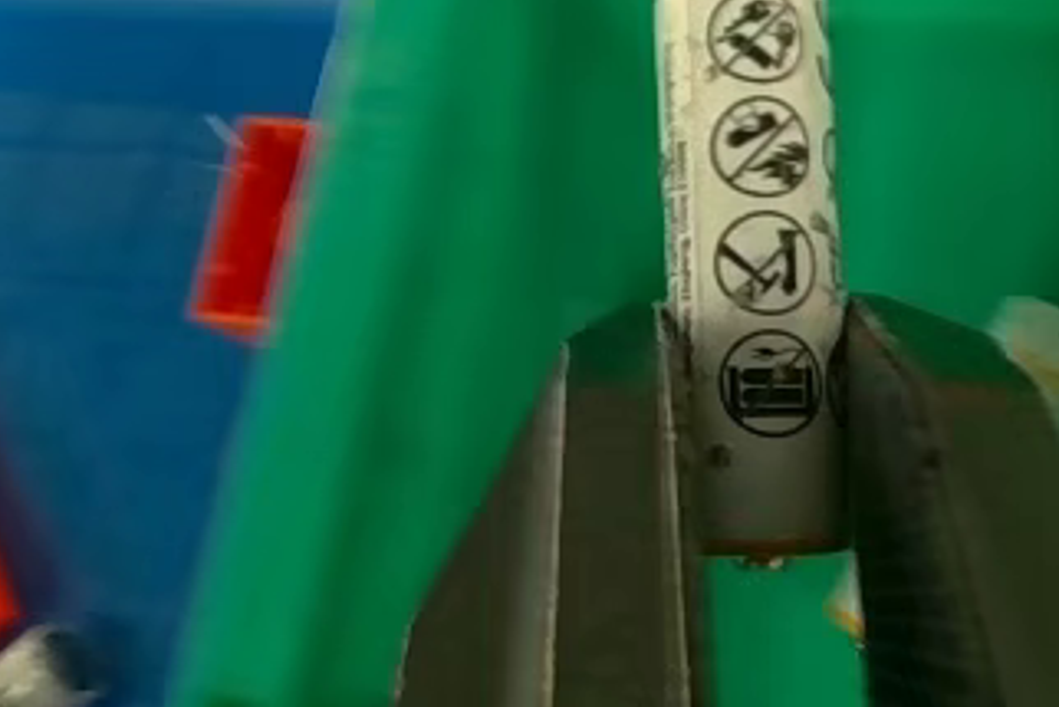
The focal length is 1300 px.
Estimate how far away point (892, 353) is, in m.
0.081
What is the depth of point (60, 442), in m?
0.216
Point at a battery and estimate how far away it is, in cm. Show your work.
Pixel: (738, 215)
Edges: (664, 248), (835, 238)
Span in the image = √((835 − 664)² + (248 − 238)²) = 171 px
Physical span ≈ 1.2 cm
Distance = focal length × physical span / span in the image = 1300 × 1.2 / 171 = 9.1 cm
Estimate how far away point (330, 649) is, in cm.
12.1
